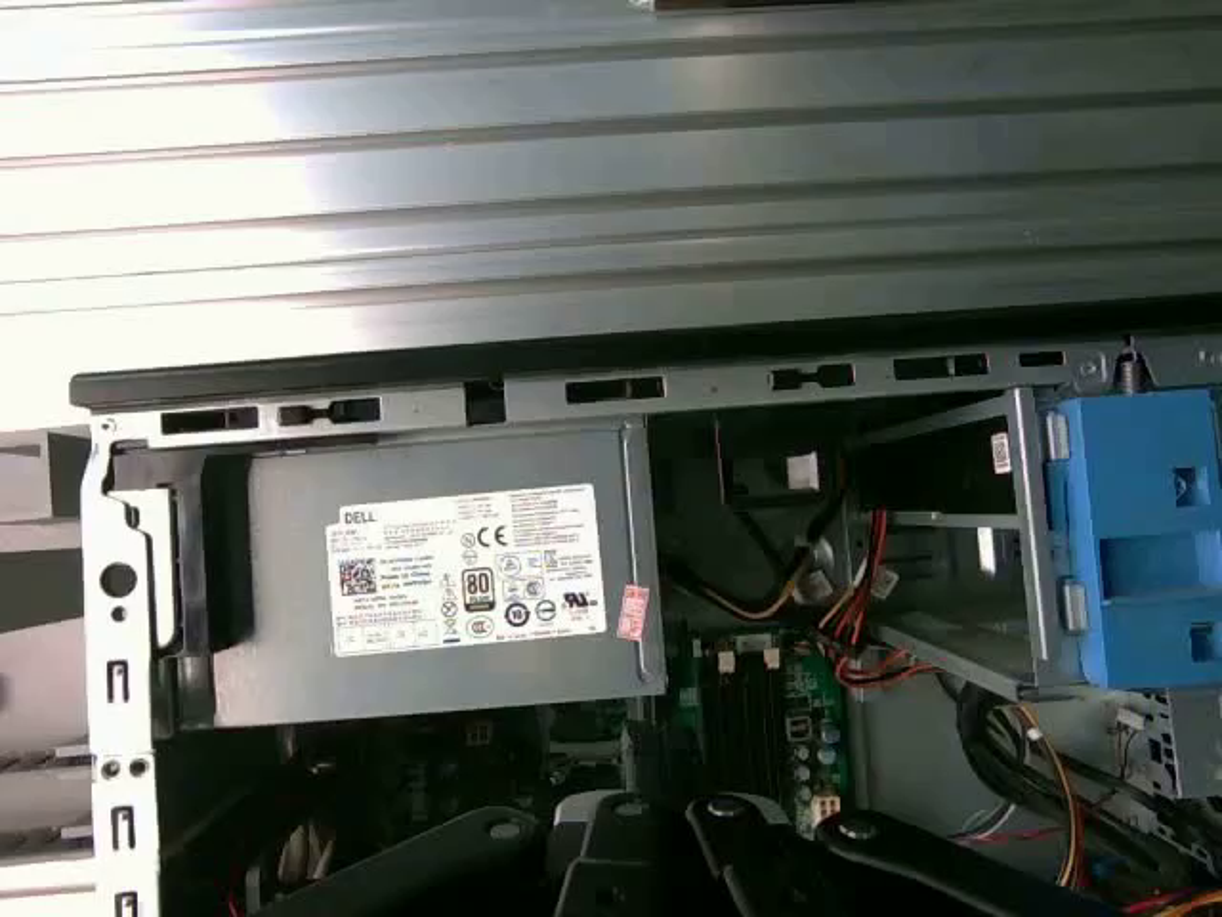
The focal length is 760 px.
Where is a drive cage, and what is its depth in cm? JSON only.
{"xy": [1156, 554], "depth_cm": 21.0}
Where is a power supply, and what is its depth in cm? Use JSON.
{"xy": [442, 575], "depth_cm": 21.5}
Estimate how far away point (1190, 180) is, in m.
0.388
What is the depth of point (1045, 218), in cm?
38.6
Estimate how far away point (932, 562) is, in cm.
36.3
